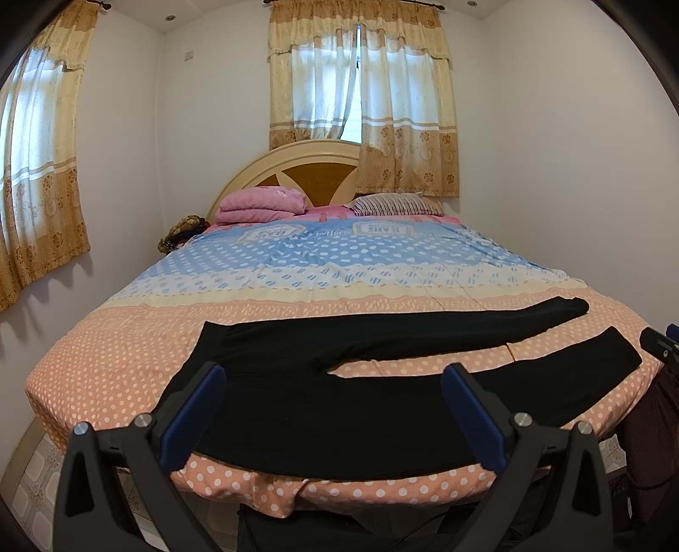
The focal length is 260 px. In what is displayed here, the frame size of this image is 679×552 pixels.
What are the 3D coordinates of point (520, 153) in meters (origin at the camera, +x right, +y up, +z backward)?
(1.510, 1.088, -1.450)

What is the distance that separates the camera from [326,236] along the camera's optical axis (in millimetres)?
1146

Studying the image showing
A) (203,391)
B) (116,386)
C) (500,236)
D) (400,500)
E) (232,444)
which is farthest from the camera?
(500,236)

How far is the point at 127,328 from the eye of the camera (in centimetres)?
48.8

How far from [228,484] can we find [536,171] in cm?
225.9

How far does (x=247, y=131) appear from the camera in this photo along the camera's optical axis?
1.737 meters

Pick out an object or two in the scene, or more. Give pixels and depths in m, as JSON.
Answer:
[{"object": "striped pillow", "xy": [395, 204], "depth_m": 1.645}, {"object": "bed", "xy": [127, 340], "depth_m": 0.447}, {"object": "folded pink quilt", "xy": [263, 206], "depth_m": 1.552}, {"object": "headboard", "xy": [297, 170], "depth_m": 1.840}]

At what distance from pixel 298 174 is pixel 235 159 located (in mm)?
550

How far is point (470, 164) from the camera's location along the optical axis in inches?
71.39

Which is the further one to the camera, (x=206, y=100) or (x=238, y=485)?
(x=206, y=100)

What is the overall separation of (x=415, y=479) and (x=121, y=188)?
224.7 cm

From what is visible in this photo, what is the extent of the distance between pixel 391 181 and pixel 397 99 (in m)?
0.705

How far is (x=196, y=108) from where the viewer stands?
1606mm

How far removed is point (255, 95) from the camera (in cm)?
160.7

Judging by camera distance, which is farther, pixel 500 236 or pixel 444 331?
pixel 500 236

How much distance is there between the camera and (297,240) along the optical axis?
109.5 cm

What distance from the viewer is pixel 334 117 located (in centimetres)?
169.6

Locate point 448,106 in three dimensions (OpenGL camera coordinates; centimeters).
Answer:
(96.7, 151.7, -160.0)
